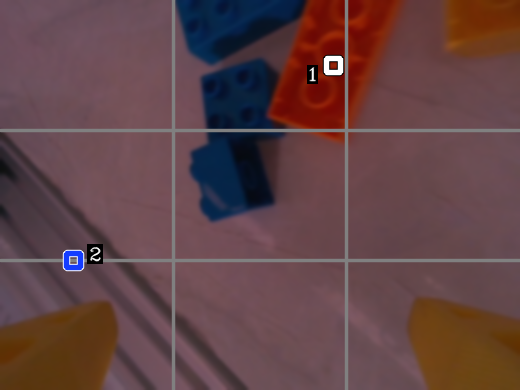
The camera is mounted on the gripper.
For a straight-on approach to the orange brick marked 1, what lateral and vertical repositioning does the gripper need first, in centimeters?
Adjust 2.7 centimeters to the right and 6.4 centimeters up.
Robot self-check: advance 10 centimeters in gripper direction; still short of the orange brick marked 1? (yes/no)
no
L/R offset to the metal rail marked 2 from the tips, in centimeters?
12.3 centimeters to the left, approximately.
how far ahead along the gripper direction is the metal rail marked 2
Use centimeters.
Approx. 10.1 centimeters.
